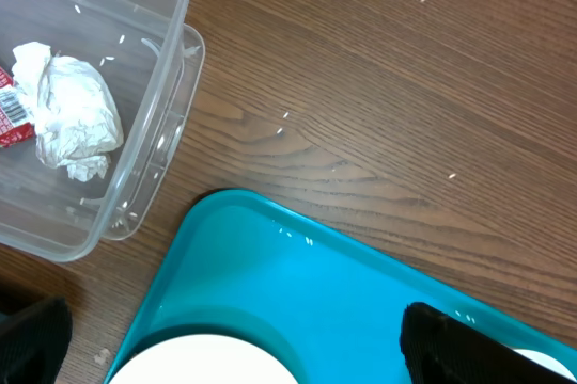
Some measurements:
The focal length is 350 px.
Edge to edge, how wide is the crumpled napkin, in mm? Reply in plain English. Around 58mm, I'd say.
